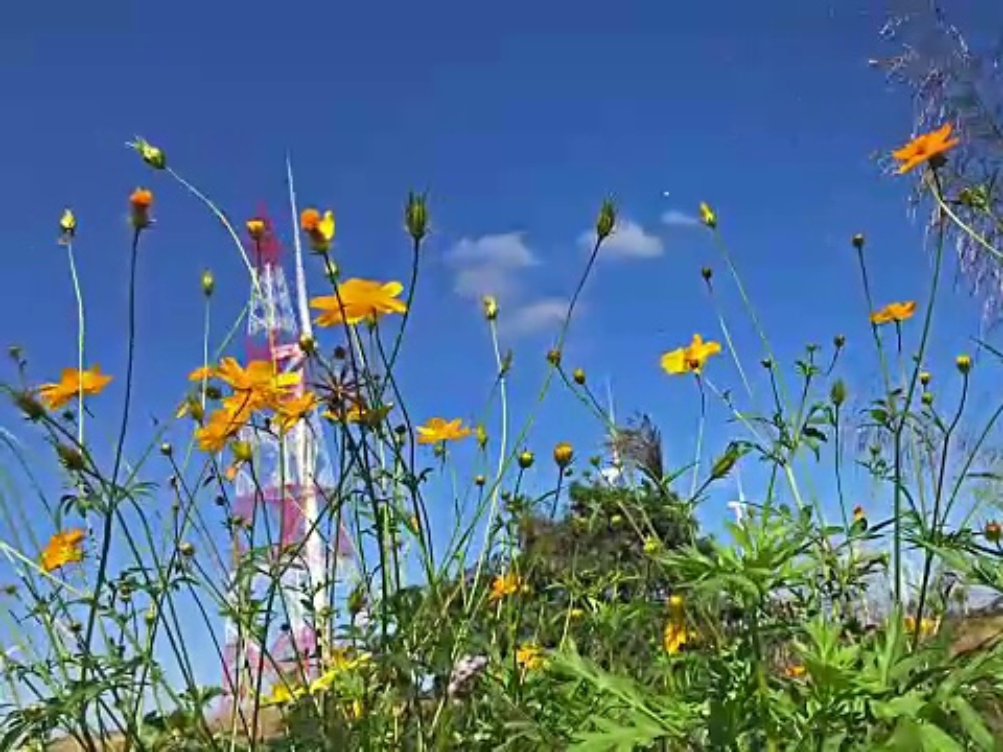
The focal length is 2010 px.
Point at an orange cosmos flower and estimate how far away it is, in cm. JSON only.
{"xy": [358, 303], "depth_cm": 116.4}
